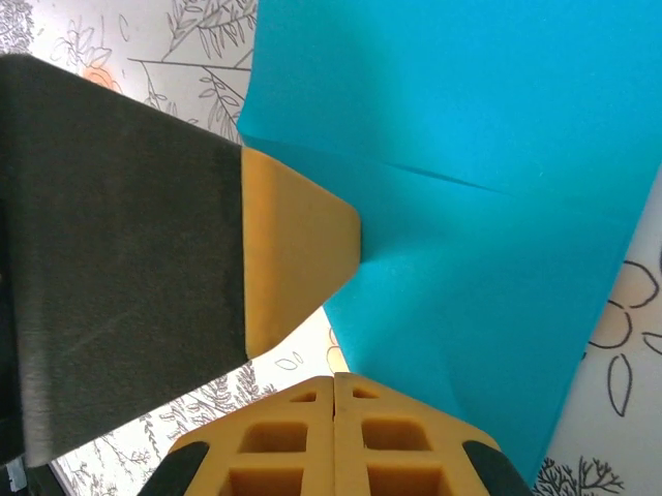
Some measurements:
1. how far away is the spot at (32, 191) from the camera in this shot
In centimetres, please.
Somewhere near 5.6 cm.
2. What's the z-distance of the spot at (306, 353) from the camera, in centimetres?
Roughly 11.8 cm from the viewpoint.
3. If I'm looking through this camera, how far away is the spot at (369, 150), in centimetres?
Around 9.5 cm.
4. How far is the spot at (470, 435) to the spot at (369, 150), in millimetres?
They're about 62 mm apart.
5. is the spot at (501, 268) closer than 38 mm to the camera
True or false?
false
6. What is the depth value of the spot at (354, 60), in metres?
0.094 m, roughly.
